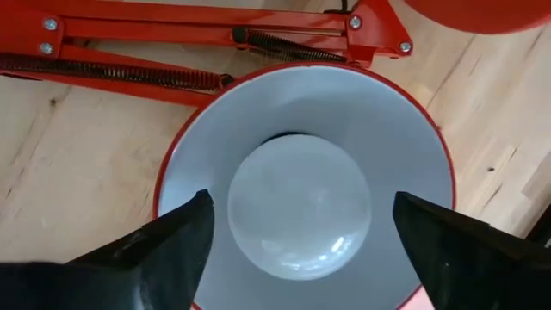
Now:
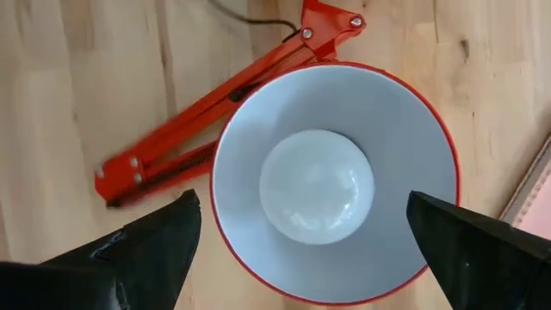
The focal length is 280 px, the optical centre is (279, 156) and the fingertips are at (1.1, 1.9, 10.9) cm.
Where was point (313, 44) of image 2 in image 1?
[353, 38]
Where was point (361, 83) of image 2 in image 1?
[393, 111]
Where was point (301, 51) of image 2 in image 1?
[337, 36]
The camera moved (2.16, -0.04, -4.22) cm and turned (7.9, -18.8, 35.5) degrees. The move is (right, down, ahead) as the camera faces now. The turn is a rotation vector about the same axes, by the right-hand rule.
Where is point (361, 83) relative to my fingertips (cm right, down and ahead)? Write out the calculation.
Match in image 1: (393, 111)
Lens distortion: small
Corrected for the turn = (393, 111) rotated by (-7.9, 18.8, -35.5) degrees = (461, 46)
Disparity in x = 461 - 361 = 100 px
Pixels from centre = 461 - 279 = 182 px
Depth = (focal length × move right - pixels from centre × move ahead) / disparity = (280 × 2.16 - 182 × (-4.22)) / 100 = (604.8 - (-768.04)) / 100 = 1372.84 / 100 = 13.7 cm
Right of the camera = (x - centre x) × depth / focal length = (361 - 279) × 13.7 / 280 = 4.0 cm
Down from the camera = (y - centre y) × depth / focal length = (83 - 156) × 13.7 / 280 = -3.6 cm
Offset = (right, down, depth) - fingertips = (4.0, -3.6, 13.7) - (1.1, 1.9, 10.9) = (2.9, -5.5, 2.8) cm
Would closing now pinch that exact spot? no
